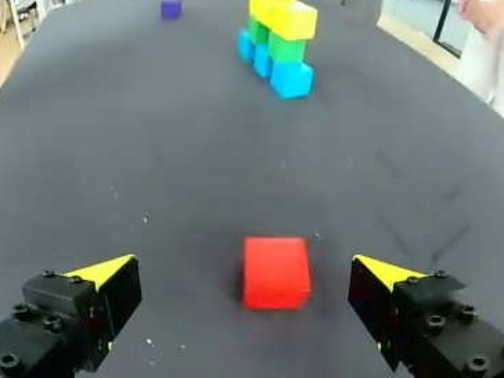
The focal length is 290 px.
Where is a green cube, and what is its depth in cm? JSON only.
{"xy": [284, 50], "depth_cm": 26.8}
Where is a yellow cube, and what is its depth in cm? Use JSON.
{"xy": [294, 18], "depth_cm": 24.0}
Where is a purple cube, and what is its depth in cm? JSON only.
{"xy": [171, 7], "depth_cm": 43.7}
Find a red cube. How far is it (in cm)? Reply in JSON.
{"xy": [276, 263], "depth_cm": 13.1}
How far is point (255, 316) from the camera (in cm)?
13.8
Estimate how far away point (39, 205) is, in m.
0.170
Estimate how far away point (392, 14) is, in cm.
334.0
